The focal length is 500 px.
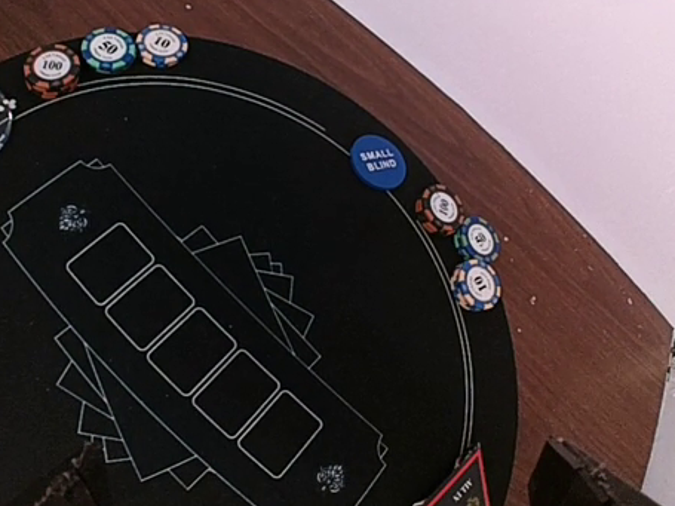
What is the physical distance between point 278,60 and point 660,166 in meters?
0.365

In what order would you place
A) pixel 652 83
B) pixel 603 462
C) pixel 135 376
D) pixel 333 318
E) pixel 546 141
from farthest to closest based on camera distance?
pixel 546 141, pixel 603 462, pixel 652 83, pixel 333 318, pixel 135 376

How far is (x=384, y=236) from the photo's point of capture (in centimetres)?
36.9

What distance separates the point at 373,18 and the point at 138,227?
1.039ft

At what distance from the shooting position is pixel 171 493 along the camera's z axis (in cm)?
24.4

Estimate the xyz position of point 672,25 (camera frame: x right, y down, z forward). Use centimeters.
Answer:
(27.2, -17.4, 31.2)

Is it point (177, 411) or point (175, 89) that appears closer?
point (177, 411)

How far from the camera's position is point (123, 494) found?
233mm

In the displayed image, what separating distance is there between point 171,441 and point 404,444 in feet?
0.485

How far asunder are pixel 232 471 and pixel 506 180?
35.2cm

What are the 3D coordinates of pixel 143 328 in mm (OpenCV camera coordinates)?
(-110, 44, 271)

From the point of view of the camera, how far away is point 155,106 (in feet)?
1.070

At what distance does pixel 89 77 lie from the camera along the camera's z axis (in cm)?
31.0

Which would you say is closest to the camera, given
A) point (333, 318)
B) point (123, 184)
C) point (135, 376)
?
point (135, 376)

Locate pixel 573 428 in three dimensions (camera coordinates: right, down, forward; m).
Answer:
(0.201, 0.152, 0.383)

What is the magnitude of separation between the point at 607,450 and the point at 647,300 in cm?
19.7

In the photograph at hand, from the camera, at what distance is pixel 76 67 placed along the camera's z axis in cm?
29.4

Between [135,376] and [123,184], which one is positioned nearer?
[135,376]

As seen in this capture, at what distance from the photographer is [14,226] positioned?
255 millimetres

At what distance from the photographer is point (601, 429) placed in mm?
397

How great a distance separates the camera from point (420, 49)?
0.459 meters

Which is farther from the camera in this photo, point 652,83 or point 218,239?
point 652,83

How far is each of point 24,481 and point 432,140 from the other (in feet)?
1.317
